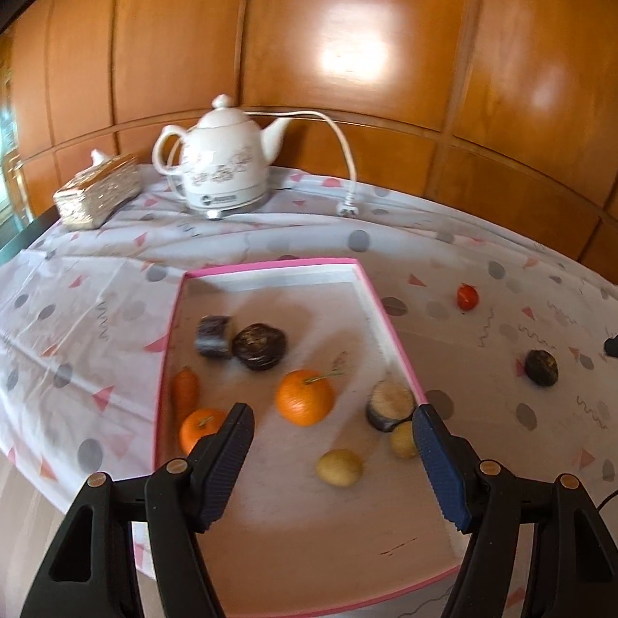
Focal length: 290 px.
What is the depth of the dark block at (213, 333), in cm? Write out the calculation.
Physical size ≈ 3.6 cm
Endpoints: (213, 315), (213, 359)
Size in the image = 359 - 315 = 44 px
Distance from the camera = focal length × physical size / size in the image = 290 × 3.6 / 44 = 23.7 cm
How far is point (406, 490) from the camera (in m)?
0.183
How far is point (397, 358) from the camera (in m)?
0.237
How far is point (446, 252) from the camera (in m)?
0.398
